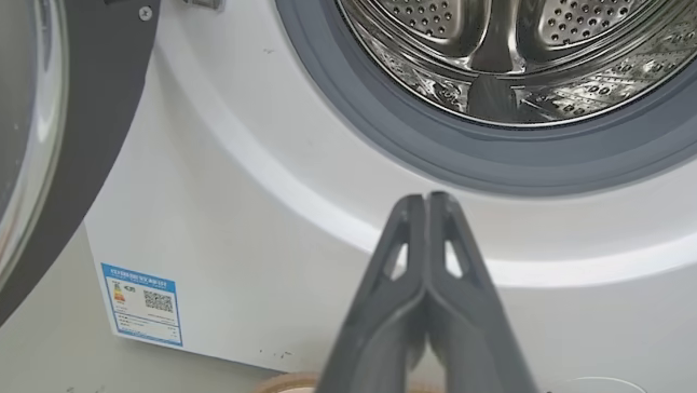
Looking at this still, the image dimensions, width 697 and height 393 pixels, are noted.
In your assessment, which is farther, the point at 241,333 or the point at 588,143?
the point at 241,333

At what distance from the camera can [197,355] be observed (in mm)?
629

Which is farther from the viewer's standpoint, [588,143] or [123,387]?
[123,387]

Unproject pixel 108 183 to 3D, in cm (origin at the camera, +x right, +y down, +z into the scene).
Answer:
(-18.6, -1.1, 45.5)

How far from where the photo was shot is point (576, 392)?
0.519 meters

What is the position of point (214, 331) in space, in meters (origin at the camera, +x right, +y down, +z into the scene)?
(-0.131, 0.134, 0.565)

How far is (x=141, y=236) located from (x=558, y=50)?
0.566m

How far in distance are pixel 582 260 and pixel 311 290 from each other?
0.237m

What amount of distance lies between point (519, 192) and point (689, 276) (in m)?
0.153

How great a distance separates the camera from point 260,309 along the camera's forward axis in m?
0.525

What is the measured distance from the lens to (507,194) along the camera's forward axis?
406mm

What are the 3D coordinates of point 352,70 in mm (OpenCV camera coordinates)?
(2, -86, 369)

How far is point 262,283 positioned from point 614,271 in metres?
0.304

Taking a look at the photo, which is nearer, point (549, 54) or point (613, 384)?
point (613, 384)

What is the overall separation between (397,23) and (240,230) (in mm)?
416

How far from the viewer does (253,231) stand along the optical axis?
458 mm

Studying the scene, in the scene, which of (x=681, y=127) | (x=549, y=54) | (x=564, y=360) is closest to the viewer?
(x=681, y=127)

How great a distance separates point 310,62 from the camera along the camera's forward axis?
1.213ft

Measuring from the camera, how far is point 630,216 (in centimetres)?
39.3

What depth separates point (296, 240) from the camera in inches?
17.89

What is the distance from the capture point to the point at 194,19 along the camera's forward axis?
14.52 inches

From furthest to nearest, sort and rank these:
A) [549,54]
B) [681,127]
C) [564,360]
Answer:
[549,54]
[564,360]
[681,127]

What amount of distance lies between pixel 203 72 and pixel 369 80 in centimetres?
11.6
